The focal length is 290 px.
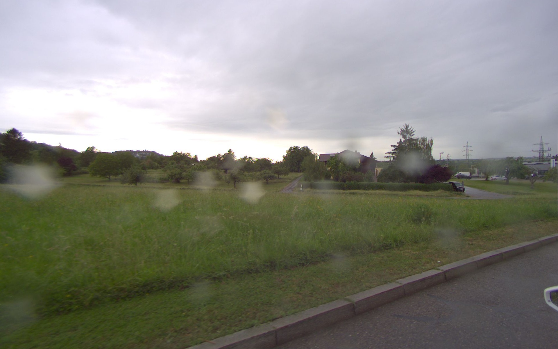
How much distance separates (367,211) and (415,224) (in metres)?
1.43

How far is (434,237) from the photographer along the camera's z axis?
6304 mm

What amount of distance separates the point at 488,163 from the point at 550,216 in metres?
84.4

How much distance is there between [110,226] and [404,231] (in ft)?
19.2

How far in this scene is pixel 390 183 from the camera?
6121cm

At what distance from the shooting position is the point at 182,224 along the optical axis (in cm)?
545

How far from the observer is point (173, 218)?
6.06 meters

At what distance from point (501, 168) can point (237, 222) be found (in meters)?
92.6

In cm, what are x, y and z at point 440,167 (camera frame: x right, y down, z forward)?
(3366, -187, 6032)

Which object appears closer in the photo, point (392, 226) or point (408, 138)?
point (392, 226)

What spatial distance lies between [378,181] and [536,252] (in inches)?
2295

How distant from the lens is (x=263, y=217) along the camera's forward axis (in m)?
5.91

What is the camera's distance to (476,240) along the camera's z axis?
6.05 metres

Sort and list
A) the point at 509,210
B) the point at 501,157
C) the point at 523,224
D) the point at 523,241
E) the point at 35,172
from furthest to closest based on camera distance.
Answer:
the point at 501,157 → the point at 35,172 → the point at 509,210 → the point at 523,224 → the point at 523,241

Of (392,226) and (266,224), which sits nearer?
(266,224)

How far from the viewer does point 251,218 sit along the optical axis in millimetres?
5669

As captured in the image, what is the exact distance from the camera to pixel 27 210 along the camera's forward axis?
6.31m

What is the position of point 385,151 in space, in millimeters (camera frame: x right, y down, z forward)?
(24112, -5687, 66045)

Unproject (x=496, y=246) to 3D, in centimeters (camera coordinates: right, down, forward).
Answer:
(432, 134, 573)

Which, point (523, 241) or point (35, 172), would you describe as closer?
point (523, 241)

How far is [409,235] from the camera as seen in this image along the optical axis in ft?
20.0

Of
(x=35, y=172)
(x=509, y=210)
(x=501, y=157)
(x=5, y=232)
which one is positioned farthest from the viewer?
(x=501, y=157)

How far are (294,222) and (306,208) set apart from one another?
310 cm
